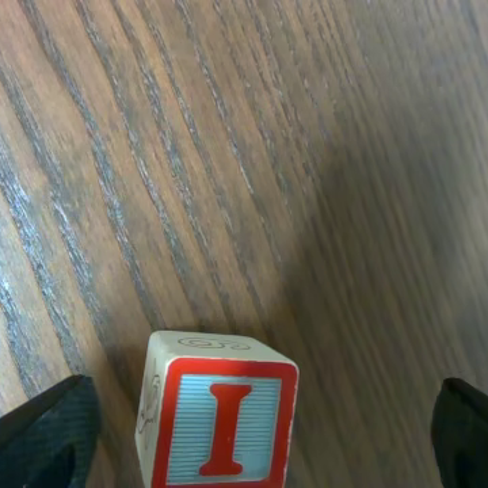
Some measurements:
Q: Give the distance from the end effector fingertips to the cube at (221, 381). (Unit: metres)
A: 0.010 metres
